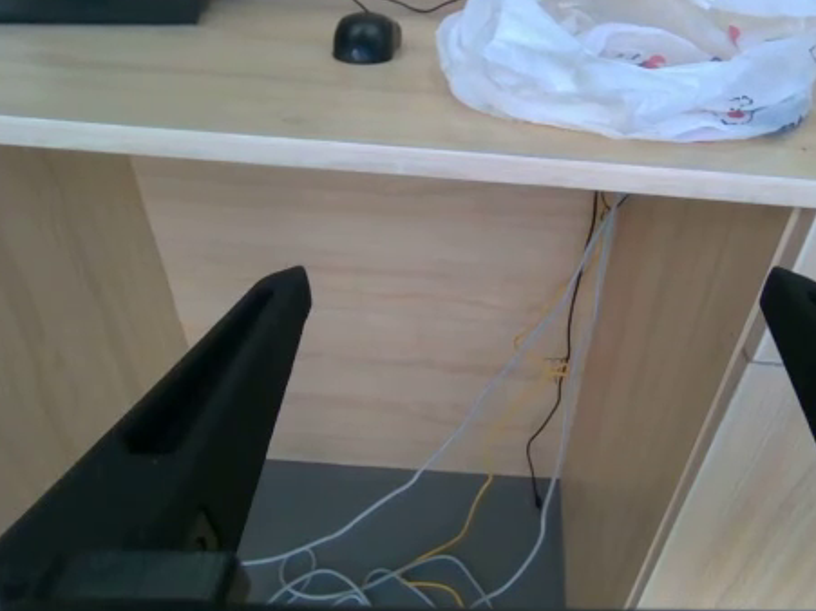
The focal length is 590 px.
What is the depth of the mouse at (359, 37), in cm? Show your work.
True size ≈ 5.8 cm
Endpoints: (335, 37), (400, 37)
Apparent size = 400 − 335 = 65 px
Distance = focal length × true size ÷ apparent size = 590 × 5.8 ÷ 65 = 52.6 cm
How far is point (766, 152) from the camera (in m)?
0.402
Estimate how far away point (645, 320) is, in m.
0.736
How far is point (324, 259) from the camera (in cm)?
101.3
